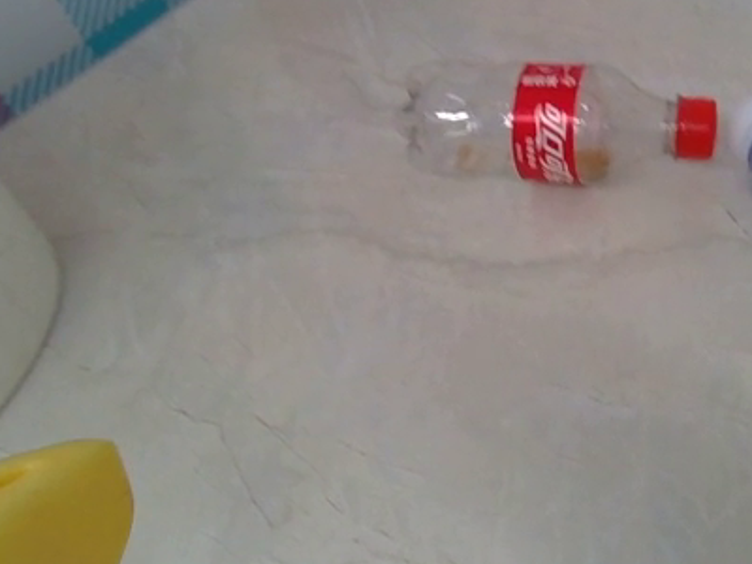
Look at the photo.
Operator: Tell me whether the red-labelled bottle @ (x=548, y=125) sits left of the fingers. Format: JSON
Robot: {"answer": false}
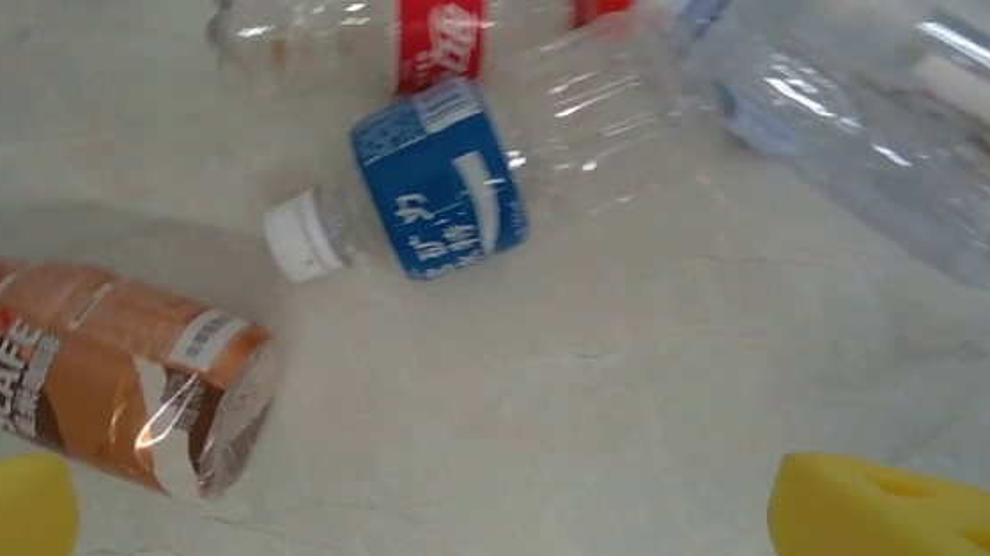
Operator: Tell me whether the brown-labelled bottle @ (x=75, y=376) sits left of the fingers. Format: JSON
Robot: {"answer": true}
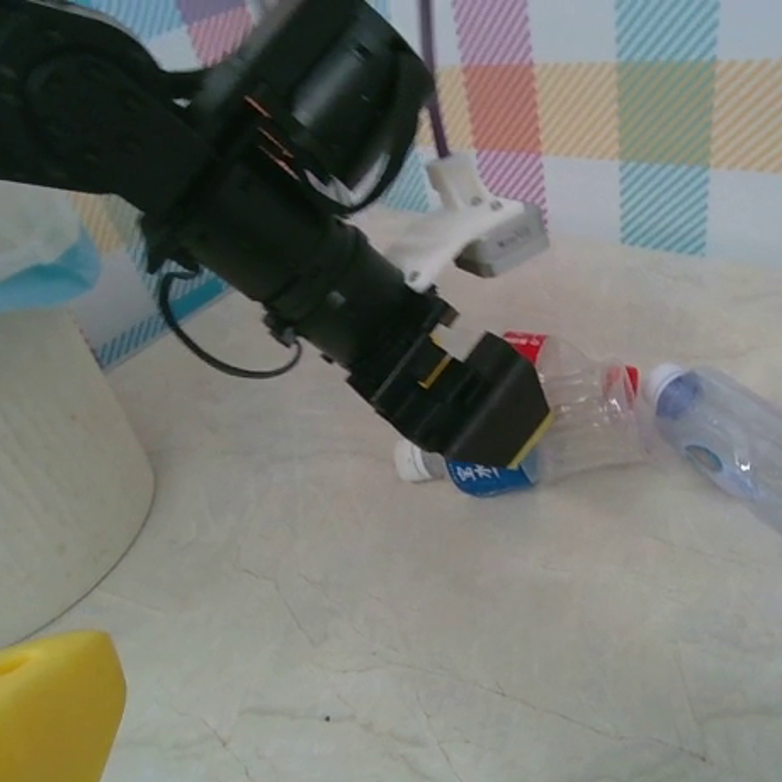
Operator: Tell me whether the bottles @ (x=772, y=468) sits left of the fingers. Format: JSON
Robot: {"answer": false}
